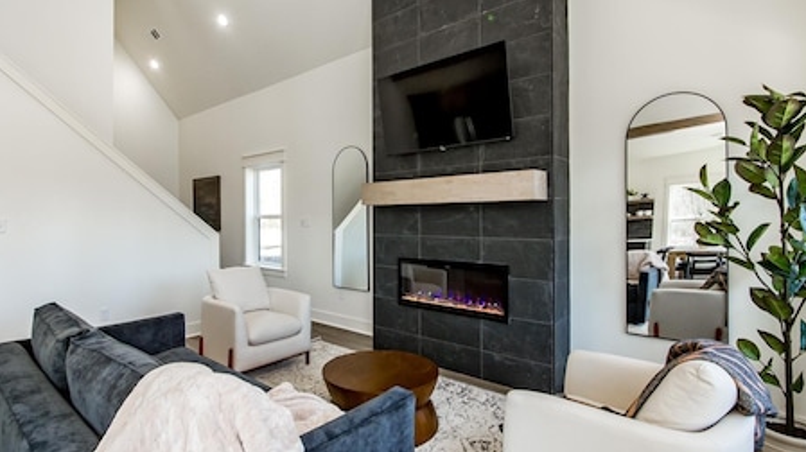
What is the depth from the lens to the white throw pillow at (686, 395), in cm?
135.4
